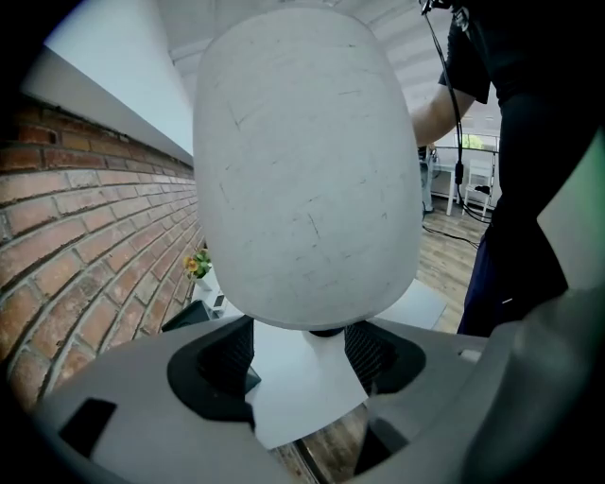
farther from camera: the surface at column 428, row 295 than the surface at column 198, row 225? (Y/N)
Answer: N
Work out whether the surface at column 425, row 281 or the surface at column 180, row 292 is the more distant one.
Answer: the surface at column 425, row 281
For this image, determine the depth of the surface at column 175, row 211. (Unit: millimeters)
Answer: 640mm
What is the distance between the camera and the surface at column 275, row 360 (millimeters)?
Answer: 229mm
